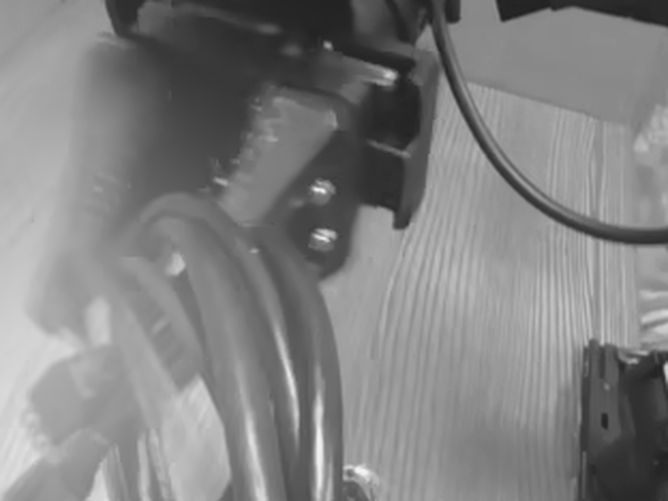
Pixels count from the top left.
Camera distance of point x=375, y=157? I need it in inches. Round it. around 8in
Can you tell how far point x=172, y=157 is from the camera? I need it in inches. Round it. around 8in
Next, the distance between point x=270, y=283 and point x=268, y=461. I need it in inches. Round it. around 1in
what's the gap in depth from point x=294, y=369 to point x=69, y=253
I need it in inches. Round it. around 3in
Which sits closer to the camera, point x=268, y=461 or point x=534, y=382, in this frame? point x=268, y=461
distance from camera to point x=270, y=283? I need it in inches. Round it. around 4in
